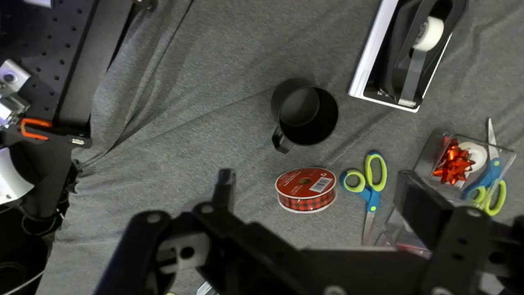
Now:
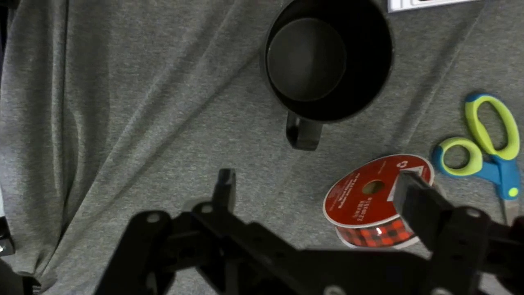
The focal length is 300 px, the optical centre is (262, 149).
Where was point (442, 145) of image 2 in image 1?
[348, 171]
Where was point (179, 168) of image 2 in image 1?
[201, 132]
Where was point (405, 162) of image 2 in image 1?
[325, 174]
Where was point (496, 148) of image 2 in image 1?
[373, 183]
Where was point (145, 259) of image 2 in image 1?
on the gripper
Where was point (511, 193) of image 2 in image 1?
[372, 209]
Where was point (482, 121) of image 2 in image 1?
[372, 166]
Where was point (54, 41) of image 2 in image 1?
[163, 37]
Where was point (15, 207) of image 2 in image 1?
[101, 122]
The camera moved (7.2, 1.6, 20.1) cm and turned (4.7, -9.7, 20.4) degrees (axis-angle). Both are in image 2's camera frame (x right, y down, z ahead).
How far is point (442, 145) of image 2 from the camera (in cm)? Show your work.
In image 1: (348, 171)
Lens distortion: small
Corrected for the turn = (348, 171) rotated by (-4.7, 9.7, -20.4) degrees = (413, 155)
Disparity in x = 413 - 442 = -29 px
Pixels from centre = 413 - 262 = 151 px
Depth = (focal length * move right - pixels from centre * move ahead) / disparity = (300 * 7.2 - 151 * 20.1) / (-29) = (2160 - 3035.1) / (-29) = -875.1 / (-29) = 30.2 cm
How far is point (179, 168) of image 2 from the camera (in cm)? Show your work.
In image 1: (201, 132)
Lens distortion: small
Corrected for the turn = (201, 132) rotated by (-4.7, 9.7, -20.4) degrees = (254, 169)
Disparity in x = 254 - 179 = 75 px
Pixels from centre = 254 - 262 = -8 px
Depth = (focal length * move right - pixels from centre * move ahead) / disparity = (300 * 7.2 - (-8) * 20.1) / 75 = (2160 - (-160.8)) / 75 = 2320.8 / 75 = 30.9 cm
